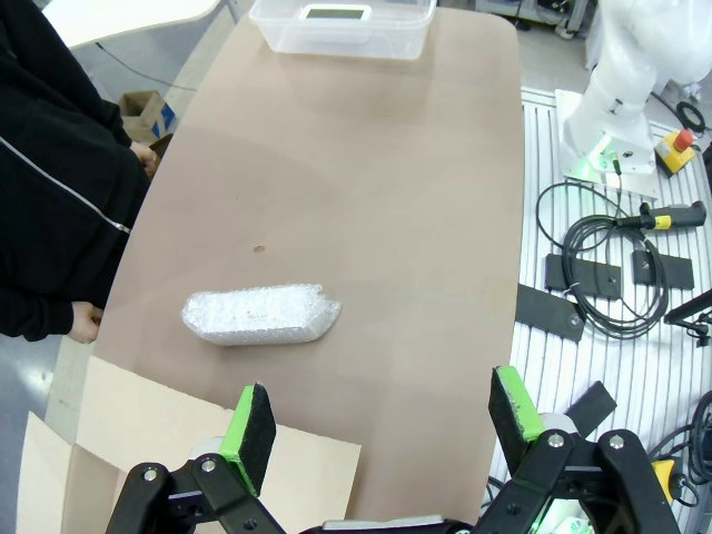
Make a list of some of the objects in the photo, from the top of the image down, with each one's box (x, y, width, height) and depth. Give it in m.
1. clear plastic bin: [249, 0, 187, 60]; 0.577 m
2. open cardboard box: [118, 90, 58, 54]; 1.709 m
3. red emergency stop button: [673, 129, 21, 23]; 0.599 m
4. black metal plate: [632, 250, 62, 39]; 0.594 m
5. black metal plate: [545, 254, 76, 46]; 0.617 m
6. black metal plate: [515, 284, 70, 59]; 0.613 m
7. bubble wrapped package: [182, 285, 158, 61]; 0.441 m
8. open cardboard box: [17, 357, 343, 177]; 0.383 m
9. black metal plate: [565, 380, 52, 58]; 0.547 m

